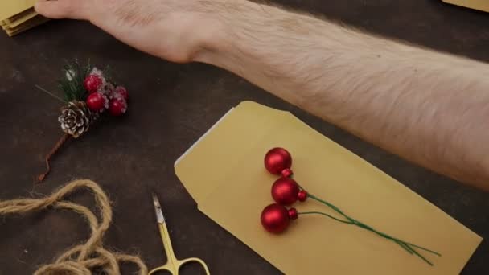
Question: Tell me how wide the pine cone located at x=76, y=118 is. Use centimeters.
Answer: 3.0 centimeters.

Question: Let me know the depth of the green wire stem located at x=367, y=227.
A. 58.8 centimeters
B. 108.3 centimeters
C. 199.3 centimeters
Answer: A

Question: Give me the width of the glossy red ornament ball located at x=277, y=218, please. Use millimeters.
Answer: 24 millimeters.

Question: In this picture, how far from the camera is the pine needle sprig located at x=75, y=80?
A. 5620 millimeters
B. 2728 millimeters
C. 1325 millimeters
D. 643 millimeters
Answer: D

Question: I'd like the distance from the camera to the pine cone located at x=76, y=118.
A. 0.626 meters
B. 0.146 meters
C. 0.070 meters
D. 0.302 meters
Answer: A

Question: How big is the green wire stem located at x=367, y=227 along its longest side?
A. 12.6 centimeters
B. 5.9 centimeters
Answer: A

